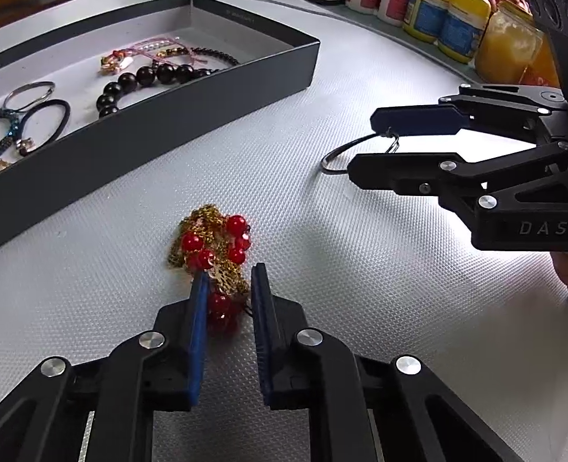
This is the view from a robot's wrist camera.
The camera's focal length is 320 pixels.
What's the camera's distance to the dark grey tray seen at [126, 144]? Report lengths in m. Reply in plain English.
Answer:
Seen from the camera, the dark grey tray seen at [126, 144] lies at a depth of 0.143 m.
Is the distance from the camera to the point at [325, 136] greater than the distance to the point at [16, 31]? Return a boolean.
Answer:
False
Compute the norm of the vector from the point at [223, 443] to the dark grey tray seen at [126, 144]. Report lengths in m. Reply in plain English.
Answer:
Taking depth into account, the point at [223, 443] and the dark grey tray seen at [126, 144] are 0.141 m apart.
Distance, the point at [16, 31] to the point at [379, 164]? Report lengths in m. Reply in plain English.
Answer:
A straight line from the point at [16, 31] to the point at [379, 164] would be 0.488 m long.
Compute the depth of the point at [401, 171] in camera coordinates. Report lengths in m. Reply in plain English.
Answer:
The range from the camera to the point at [401, 171] is 0.132 m.
How far does the camera sit from the point at [379, 164]? Report lengths in m. Reply in plain English.
Answer:
The point at [379, 164] sits 0.139 m from the camera.
